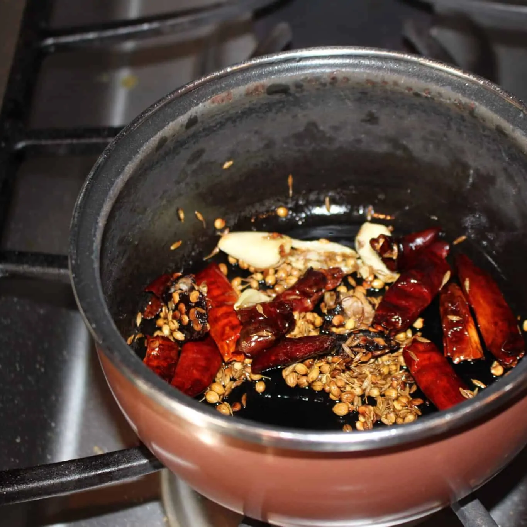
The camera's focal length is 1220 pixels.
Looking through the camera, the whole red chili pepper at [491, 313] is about 40 centimeters away.
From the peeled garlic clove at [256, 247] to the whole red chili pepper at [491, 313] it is 8 centimeters.
